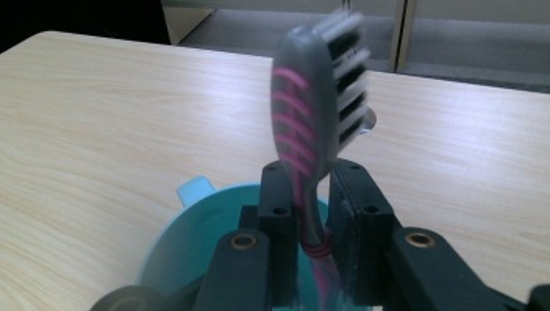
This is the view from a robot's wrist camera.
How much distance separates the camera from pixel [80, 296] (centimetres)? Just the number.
23.3
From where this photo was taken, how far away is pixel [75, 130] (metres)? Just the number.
0.370
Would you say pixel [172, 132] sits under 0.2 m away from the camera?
No
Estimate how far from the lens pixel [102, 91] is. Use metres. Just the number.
0.420
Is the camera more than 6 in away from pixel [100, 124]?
Yes
